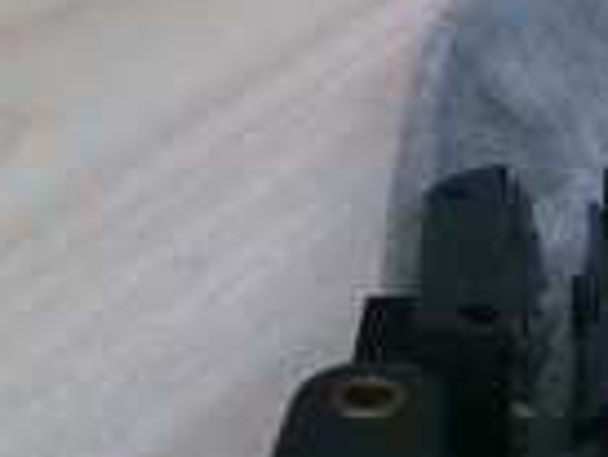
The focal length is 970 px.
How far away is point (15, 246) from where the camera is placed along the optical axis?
131 millimetres

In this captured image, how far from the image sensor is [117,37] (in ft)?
0.474

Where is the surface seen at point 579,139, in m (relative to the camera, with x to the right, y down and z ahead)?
(0.033, -0.011, 0.113)

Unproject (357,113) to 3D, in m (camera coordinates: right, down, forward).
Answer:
(0.008, -0.016, 0.134)

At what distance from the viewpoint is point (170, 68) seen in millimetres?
141

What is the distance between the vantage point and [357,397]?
72 mm

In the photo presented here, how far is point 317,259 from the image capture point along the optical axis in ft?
0.410

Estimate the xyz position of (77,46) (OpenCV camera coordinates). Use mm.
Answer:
(-31, -26, 144)

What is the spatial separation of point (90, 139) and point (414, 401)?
0.080 m

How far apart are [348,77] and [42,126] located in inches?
1.65

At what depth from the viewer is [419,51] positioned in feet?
0.453

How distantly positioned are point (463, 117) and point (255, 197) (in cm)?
3.0

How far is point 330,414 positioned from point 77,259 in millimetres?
67

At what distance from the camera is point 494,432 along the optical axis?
0.073 meters

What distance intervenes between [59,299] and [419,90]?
5.2cm

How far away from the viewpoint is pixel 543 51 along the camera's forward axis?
11.9 cm

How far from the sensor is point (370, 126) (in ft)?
0.431

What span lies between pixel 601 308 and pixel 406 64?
61mm
